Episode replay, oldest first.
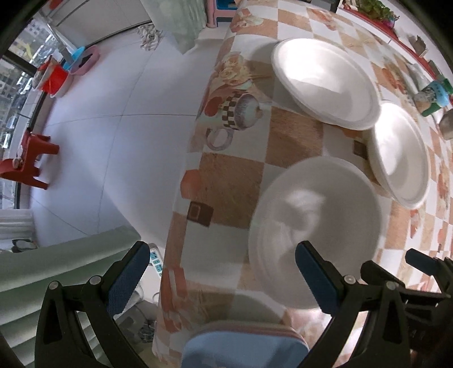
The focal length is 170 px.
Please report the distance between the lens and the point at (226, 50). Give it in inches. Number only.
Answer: 8.2
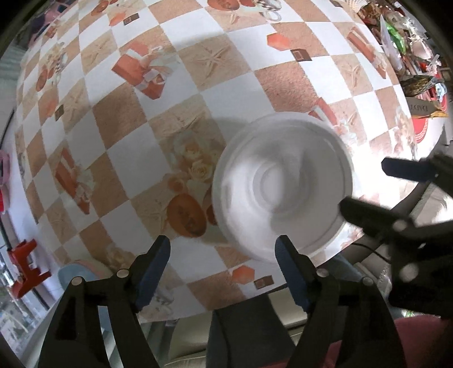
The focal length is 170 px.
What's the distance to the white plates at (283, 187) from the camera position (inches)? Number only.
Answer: 6.7
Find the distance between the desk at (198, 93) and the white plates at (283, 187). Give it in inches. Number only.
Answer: 5.0
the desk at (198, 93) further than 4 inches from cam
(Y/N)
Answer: Y.
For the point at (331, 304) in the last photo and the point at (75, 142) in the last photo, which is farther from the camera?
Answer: point at (75, 142) in the last photo
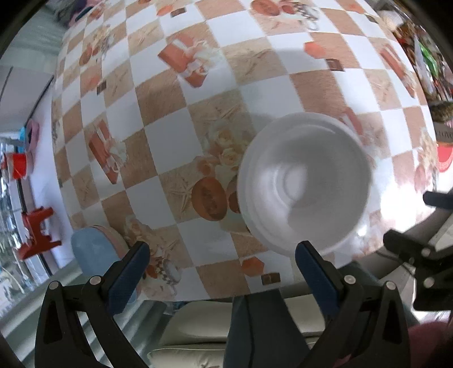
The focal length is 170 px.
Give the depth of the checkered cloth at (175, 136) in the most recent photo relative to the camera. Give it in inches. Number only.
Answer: 7.5
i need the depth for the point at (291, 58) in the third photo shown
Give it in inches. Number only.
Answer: 5.9
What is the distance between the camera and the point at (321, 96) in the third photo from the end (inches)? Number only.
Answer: 7.2
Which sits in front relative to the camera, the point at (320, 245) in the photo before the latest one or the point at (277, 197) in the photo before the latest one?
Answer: point at (320, 245) in the photo before the latest one
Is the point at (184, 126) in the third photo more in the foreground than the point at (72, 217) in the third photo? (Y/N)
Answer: Y.
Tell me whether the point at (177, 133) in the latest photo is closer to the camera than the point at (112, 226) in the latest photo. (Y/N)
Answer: Y.
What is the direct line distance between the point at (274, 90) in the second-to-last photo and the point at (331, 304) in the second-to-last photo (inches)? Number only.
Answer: 7.2
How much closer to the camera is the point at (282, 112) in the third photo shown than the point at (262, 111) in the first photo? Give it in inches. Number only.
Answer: 1.1
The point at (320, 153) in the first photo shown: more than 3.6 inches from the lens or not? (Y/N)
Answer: Y.
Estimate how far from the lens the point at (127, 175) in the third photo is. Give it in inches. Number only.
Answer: 8.3
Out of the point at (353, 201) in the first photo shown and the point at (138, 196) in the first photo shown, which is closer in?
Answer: point at (353, 201) in the first photo shown
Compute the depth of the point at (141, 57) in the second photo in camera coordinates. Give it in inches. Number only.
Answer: 5.6
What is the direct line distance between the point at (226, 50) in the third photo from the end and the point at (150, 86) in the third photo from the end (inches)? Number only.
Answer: 34.3
